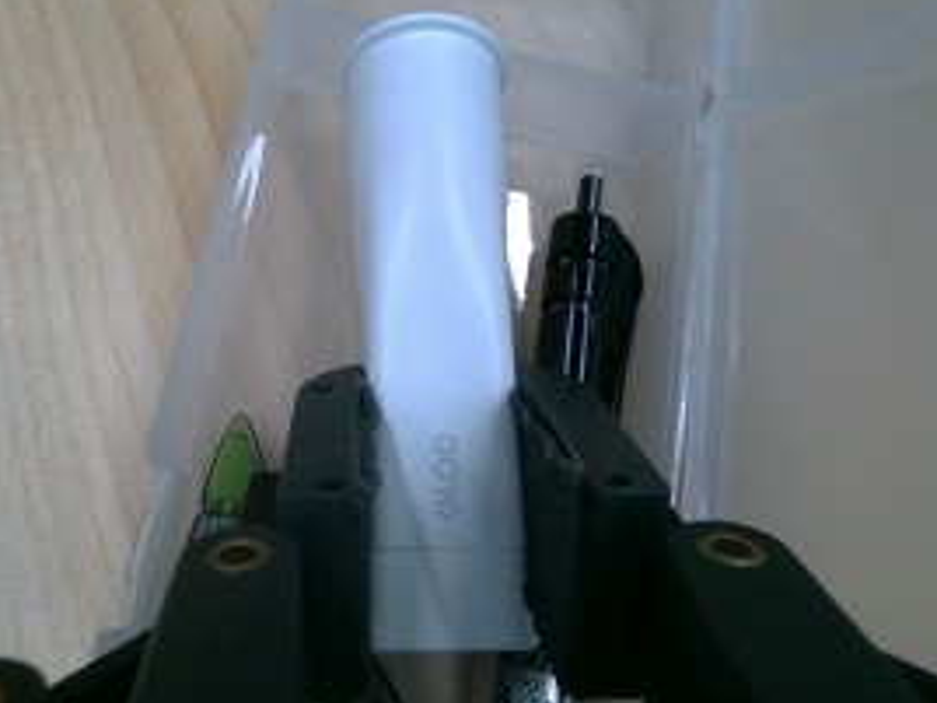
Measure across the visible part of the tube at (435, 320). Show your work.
True size ≈ 7.4 cm
Edge pixels: (421, 15), (451, 647)
Size in pixels = √((451 - 421)² + (647 - 15)²) = 633 px
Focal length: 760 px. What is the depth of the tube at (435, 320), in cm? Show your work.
Depth = focal length × true size / size in pixels = 760 × 7.4 / 633 = 8.9 cm
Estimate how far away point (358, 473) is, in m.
0.072
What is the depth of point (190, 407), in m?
0.120
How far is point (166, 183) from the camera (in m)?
0.130
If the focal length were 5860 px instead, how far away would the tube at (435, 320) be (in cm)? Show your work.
Depth = focal length × true size / size in pixels = 5860 × 7.4 / 633 = 68.5 cm
